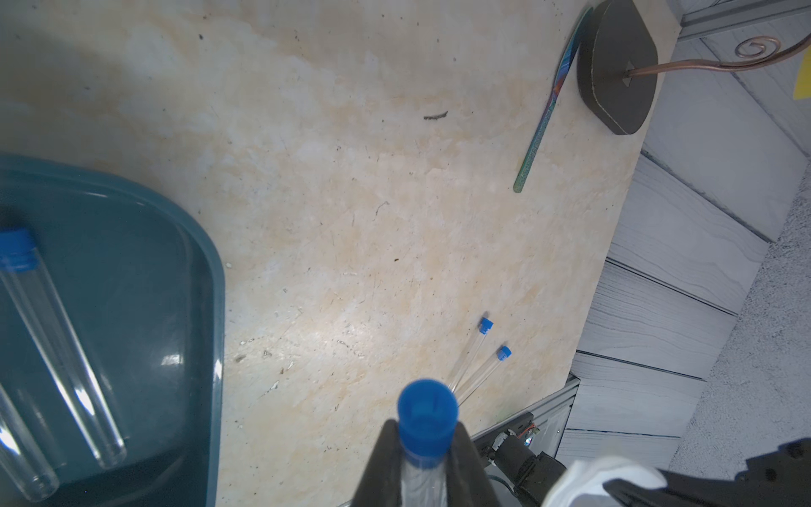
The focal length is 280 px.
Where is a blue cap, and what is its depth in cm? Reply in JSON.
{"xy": [426, 404], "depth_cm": 7.4}
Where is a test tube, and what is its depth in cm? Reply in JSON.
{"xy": [480, 375], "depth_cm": 45.7}
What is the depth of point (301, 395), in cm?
28.2
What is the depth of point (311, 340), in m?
0.271
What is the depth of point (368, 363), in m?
0.319
